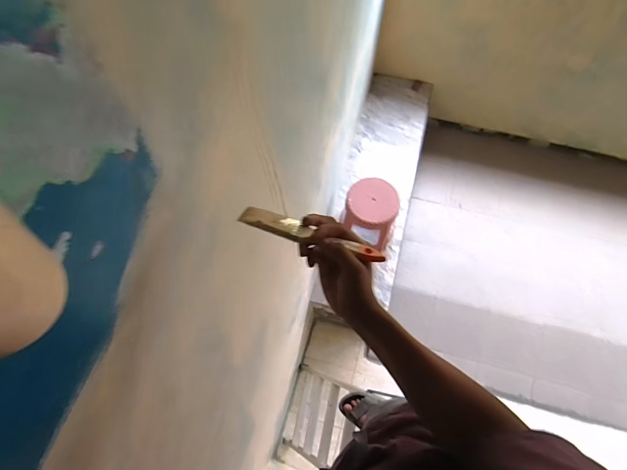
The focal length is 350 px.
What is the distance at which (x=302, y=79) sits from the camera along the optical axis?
923 mm

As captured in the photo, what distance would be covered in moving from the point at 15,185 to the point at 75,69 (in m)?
0.097

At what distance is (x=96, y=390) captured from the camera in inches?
14.91

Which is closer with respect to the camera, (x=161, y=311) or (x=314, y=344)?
(x=161, y=311)

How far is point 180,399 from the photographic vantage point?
0.595 m

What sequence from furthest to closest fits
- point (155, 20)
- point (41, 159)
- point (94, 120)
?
point (155, 20), point (94, 120), point (41, 159)

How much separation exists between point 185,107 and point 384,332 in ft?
1.145

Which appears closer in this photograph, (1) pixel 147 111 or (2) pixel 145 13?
(2) pixel 145 13

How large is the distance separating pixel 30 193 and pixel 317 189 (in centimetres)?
123.1

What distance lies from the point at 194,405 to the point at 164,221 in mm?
425

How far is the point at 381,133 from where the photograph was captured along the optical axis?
2.645 m

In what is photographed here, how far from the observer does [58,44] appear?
24.7 cm

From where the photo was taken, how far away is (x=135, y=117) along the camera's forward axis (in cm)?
33.6

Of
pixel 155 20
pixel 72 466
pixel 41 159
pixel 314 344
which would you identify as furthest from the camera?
pixel 314 344

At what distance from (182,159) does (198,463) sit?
703 mm

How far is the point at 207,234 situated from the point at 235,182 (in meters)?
0.117

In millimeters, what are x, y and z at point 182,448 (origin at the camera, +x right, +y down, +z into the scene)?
(-248, 406, 666)

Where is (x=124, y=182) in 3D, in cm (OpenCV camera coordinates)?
(-18.4, -5.1, 34.3)

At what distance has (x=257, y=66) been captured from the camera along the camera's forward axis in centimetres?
61.0

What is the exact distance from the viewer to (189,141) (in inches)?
16.83

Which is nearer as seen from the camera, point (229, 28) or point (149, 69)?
point (149, 69)

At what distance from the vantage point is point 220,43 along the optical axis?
0.443m

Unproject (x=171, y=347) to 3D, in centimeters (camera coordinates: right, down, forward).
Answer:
(-21.0, 16.7, 51.9)
